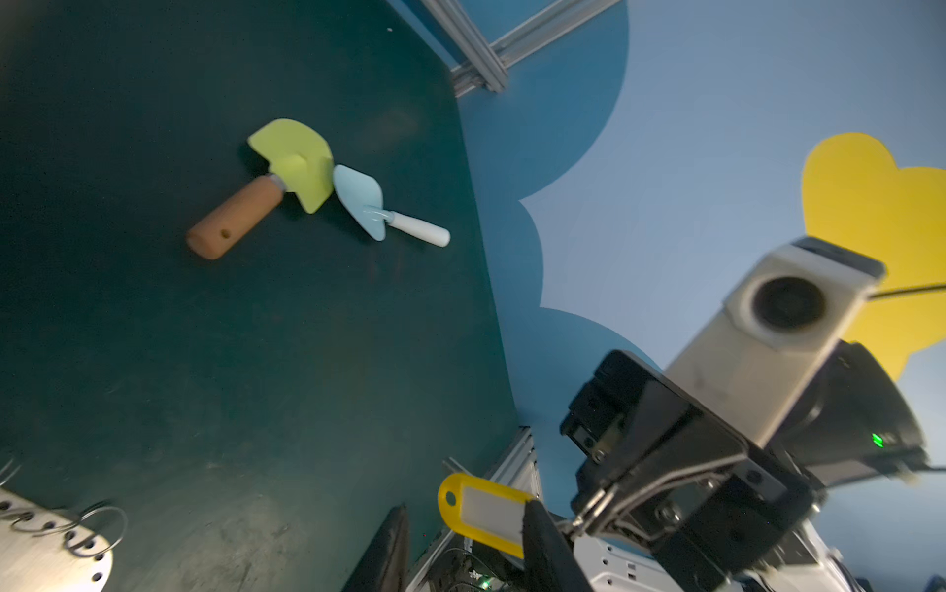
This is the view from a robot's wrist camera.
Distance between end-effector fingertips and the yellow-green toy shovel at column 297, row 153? 335 mm
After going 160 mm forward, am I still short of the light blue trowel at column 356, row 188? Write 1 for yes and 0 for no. 1
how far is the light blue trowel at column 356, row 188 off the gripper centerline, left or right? 117 mm to the left
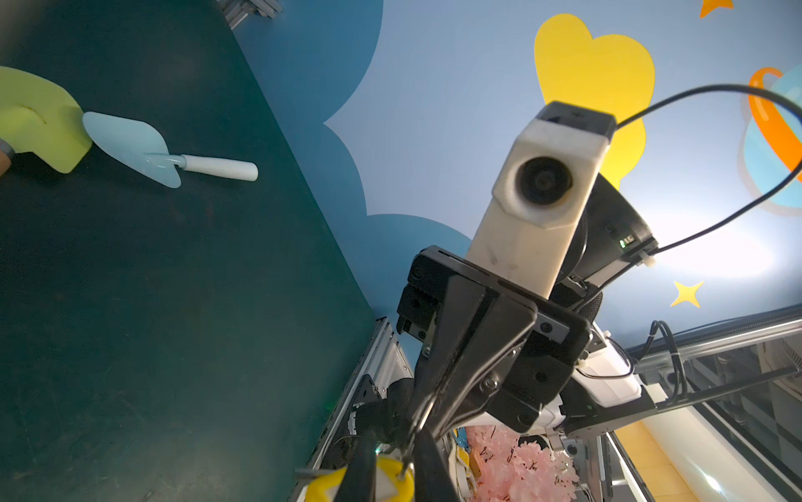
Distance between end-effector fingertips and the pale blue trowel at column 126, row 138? 381 mm
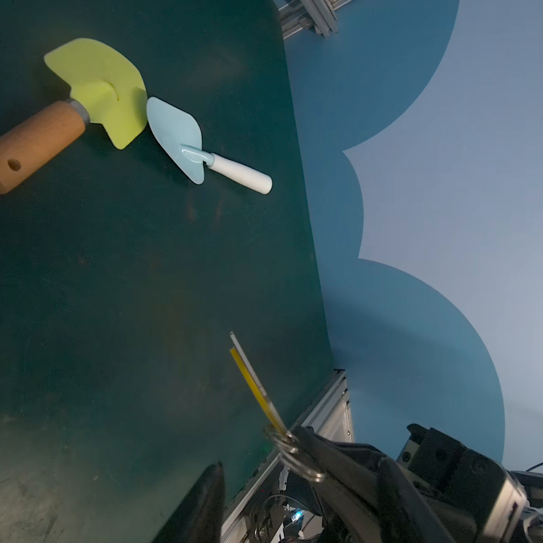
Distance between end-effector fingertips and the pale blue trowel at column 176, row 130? 340 mm
